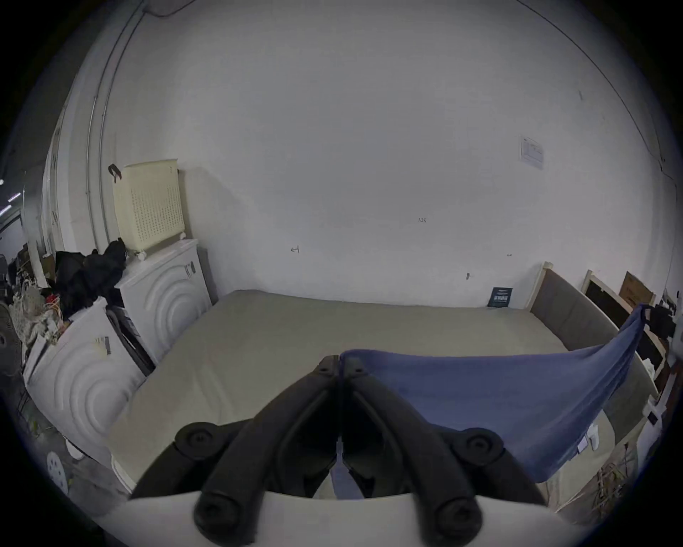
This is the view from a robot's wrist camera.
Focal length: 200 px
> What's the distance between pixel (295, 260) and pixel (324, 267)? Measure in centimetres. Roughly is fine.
16 centimetres
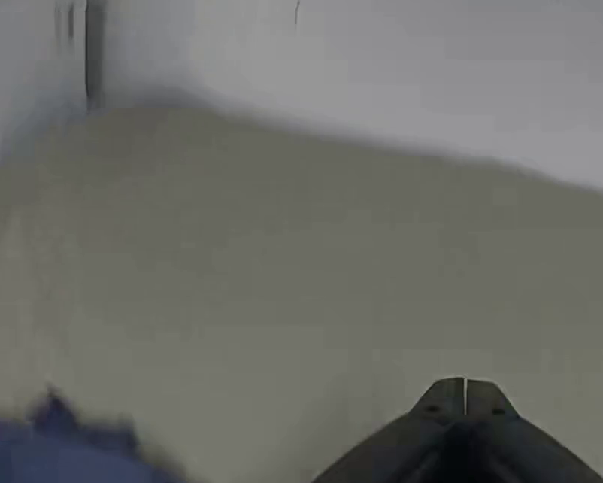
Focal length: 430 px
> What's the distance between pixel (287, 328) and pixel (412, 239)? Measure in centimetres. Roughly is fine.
29 centimetres
